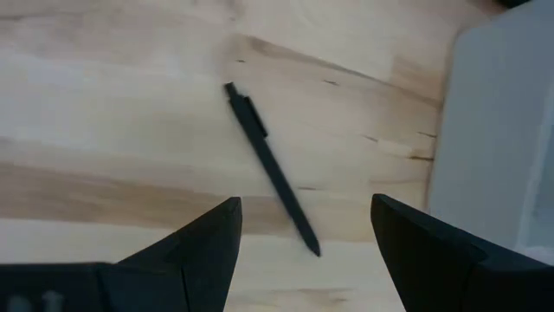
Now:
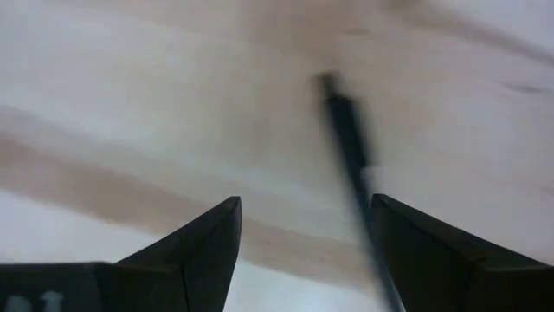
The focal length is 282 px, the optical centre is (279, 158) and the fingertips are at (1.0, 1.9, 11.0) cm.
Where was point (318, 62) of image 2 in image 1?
[219, 79]
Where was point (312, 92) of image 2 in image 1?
[221, 96]
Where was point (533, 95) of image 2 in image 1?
[338, 86]
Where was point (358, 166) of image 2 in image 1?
[262, 137]
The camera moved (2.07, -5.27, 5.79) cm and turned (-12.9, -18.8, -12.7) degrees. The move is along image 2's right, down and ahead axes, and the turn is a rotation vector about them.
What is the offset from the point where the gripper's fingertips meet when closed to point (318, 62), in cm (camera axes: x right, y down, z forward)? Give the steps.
In image 1: (219, 79)
Lens distortion: small
Without the rotation = (219, 79) rotated by (12.9, 18.8, 12.7) degrees = (339, 3)
Shift in y = 3 - 62 = -59 px
Pixels from centre = 3 - 158 = -155 px
Depth = (focal length * move down - pixels from centre * move ahead) / shift = (282 * (-5.27) - (-155) * 5.79) / (-59) = (-1486.14 - (-897.45)) / (-59) = -588.69 / (-59) = 10.0 cm
Right of the camera = (x - centre x) * depth / focal length = (318 - 279) * 10.0 / 282 = 1.4 cm
Down from the camera = (y - centre y) * depth / focal length = (62 - 158) * 10.0 / 282 = -3.4 cm
Offset = (right, down, depth) - fingertips = (1.4, -3.4, 10.0) - (1.0, 1.9, 11.0) = (0.4, -5.3, -1.0) cm
Is that point where the fingertips would close? no
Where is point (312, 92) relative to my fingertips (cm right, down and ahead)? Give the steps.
In image 1: (221, 96)
Lens distortion: small
Without the rotation = (221, 96) rotated by (12.9, 18.8, 12.7) degrees = (337, 23)
Shift in y = 23 - 92 = -69 px
Pixels from centre = 23 - 158 = -135 px
Depth = (focal length * move down - pixels from centre * move ahead) / shift = (282 * (-5.27) - (-135) * 5.79) / (-69) = (-1486.14 - (-781.65)) / (-69) = -704.49 / (-69) = 10.2 cm
Right of the camera = (x - centre x) * depth / focal length = (312 - 279) * 10.2 / 282 = 1.2 cm
Down from the camera = (y - centre y) * depth / focal length = (92 - 158) * 10.2 / 282 = -2.4 cm
Offset = (right, down, depth) - fingertips = (1.2, -2.4, 10.2) - (1.0, 1.9, 11.0) = (0.2, -4.3, -0.8) cm
Is that point where the fingertips would close? no
